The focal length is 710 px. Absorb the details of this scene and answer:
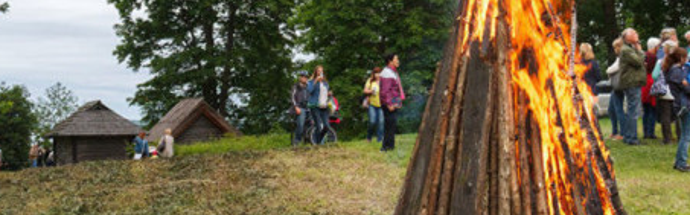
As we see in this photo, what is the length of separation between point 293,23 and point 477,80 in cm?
3064

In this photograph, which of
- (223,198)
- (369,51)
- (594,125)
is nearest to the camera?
(594,125)

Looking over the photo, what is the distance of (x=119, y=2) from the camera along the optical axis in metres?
36.5

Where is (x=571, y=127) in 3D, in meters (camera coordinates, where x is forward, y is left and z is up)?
(4.31, -1.41, -0.12)

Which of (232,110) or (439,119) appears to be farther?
(232,110)

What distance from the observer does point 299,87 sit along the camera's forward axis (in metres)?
16.2

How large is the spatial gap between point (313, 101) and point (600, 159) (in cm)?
1125

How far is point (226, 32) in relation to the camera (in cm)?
3737

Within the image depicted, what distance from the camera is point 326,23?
31062mm

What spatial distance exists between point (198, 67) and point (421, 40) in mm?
12397

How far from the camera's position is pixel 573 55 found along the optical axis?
4521 millimetres

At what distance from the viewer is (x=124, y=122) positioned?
135 feet

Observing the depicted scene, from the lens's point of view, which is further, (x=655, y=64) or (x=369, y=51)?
(x=369, y=51)

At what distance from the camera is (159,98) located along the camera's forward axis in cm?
3683

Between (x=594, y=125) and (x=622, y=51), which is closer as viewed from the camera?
(x=594, y=125)

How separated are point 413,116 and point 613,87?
1808cm

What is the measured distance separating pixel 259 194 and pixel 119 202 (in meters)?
2.09

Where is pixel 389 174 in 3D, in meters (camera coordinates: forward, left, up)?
(11.38, -0.71, -1.08)

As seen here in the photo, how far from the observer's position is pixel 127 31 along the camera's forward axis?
37.2 metres

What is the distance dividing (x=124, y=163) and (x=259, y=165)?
4.80 meters

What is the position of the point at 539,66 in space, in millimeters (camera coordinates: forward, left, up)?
(4142, -1159, 245)

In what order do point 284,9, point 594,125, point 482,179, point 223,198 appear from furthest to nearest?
1. point 284,9
2. point 223,198
3. point 594,125
4. point 482,179

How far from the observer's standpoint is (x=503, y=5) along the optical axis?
161 inches
